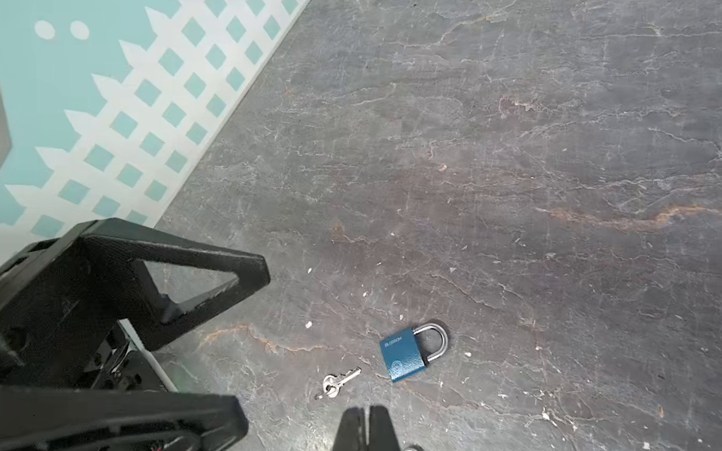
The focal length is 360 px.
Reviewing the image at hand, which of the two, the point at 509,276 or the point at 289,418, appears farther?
the point at 289,418

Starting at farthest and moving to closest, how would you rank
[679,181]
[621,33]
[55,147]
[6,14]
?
[55,147], [6,14], [621,33], [679,181]

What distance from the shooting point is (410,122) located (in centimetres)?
44.5

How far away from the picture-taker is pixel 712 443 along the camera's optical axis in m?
0.234

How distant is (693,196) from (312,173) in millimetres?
394

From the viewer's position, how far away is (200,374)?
429mm

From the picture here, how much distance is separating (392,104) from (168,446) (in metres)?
0.429

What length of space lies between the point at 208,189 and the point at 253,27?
1.026ft

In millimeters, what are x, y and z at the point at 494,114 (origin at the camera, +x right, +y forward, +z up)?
(151, 401, 117)

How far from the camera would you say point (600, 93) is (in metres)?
0.359

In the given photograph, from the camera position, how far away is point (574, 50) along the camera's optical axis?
0.389 meters

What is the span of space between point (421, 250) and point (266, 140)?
30.7 centimetres

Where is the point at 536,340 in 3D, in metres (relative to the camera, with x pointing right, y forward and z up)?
(0.150, 0.300, -0.092)

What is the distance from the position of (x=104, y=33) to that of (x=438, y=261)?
545 millimetres

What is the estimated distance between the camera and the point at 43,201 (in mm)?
526

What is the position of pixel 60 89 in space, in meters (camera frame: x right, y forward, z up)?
(-0.410, 0.496, 0.174)

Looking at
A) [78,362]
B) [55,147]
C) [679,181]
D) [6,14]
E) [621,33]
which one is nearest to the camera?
[78,362]

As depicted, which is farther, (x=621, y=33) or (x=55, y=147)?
(x=55, y=147)

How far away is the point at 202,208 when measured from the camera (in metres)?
0.545

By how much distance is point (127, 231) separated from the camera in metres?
0.167

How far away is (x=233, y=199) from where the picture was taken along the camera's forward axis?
1.724ft

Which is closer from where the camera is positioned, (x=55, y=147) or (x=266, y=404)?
(x=266, y=404)

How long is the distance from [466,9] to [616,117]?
0.246m
